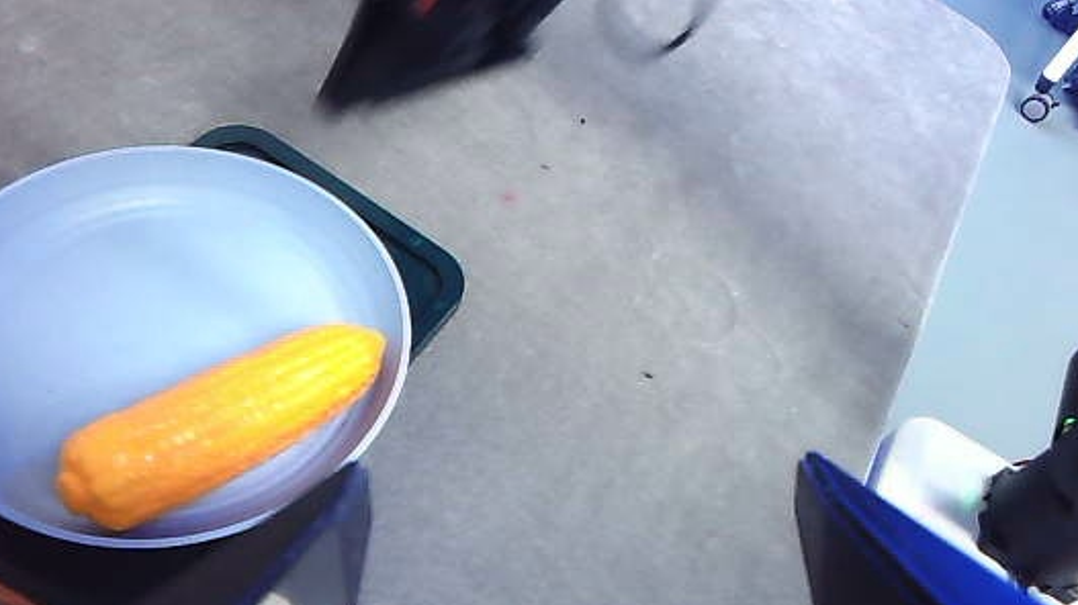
Operator: Which image half, right or left, should the arm drop a lid in so it is on the other side from the long orange-yellow bumpy toy corn?
Robot: right
Operator: If the left half of the photo were blacked out, could you still see the long orange-yellow bumpy toy corn?
Robot: no
